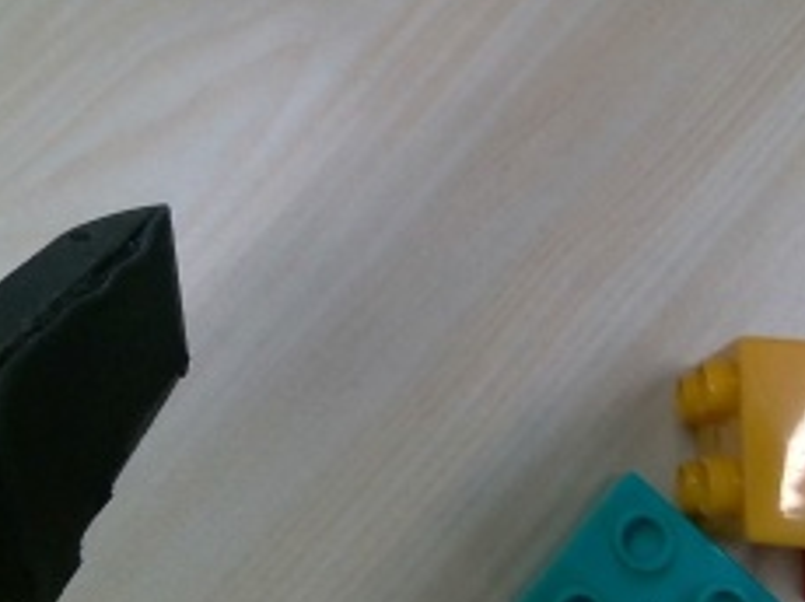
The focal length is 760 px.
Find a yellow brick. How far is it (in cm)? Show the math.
Pixel: (775, 488)
Opposite edges: (770, 340), (777, 543)
Apparent span = sqrt((777 - 770)^2 + (543 - 340)^2) = 203 px
Physical span ≈ 3.1 cm
Distance = focal length * physical span / apparent span = 760 * 3.1 / 203 = 11.6 cm
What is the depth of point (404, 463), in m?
0.15
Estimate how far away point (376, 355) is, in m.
0.16
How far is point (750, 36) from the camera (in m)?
0.18
